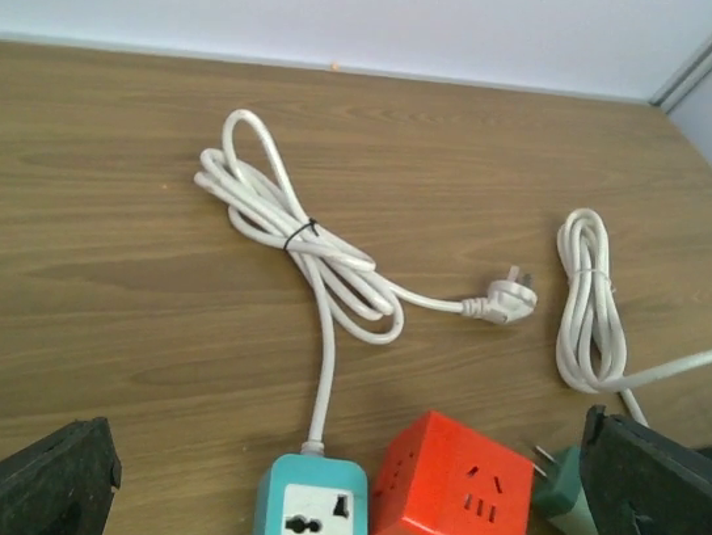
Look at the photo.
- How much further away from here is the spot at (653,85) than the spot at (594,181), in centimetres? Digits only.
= 18.3
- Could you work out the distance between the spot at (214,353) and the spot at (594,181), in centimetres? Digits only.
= 44.2
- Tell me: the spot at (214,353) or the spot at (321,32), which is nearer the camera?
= spot at (214,353)
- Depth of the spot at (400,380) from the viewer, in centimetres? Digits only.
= 32.8
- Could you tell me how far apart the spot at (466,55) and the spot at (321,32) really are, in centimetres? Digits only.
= 17.6
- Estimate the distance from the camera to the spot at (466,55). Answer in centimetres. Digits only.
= 57.3
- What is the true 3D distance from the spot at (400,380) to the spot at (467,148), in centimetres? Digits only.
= 26.9
